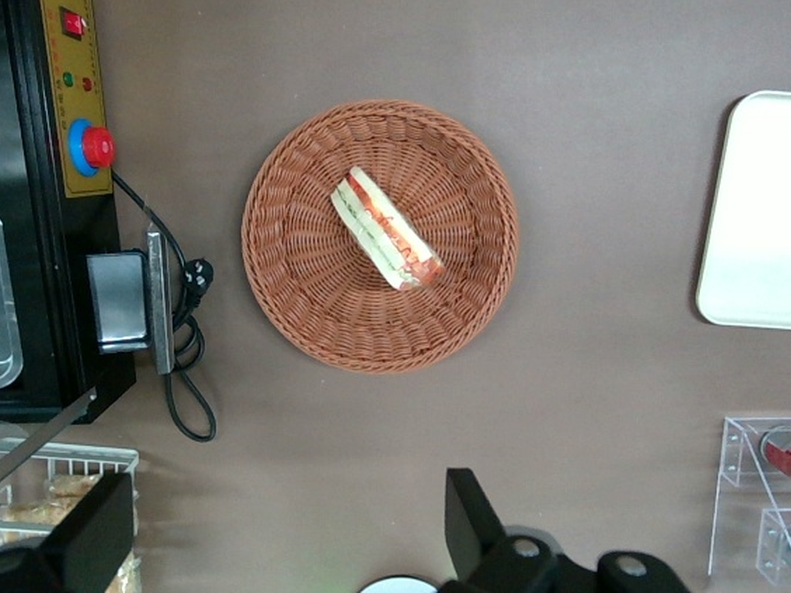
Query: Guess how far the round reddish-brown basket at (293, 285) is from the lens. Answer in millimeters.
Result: 621 mm
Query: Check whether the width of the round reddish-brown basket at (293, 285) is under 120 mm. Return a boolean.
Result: false
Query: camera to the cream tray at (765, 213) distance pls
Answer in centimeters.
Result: 61.4 cm
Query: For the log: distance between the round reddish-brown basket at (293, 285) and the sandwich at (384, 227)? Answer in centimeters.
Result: 13.0 cm
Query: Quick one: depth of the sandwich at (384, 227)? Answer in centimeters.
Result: 57.0 cm
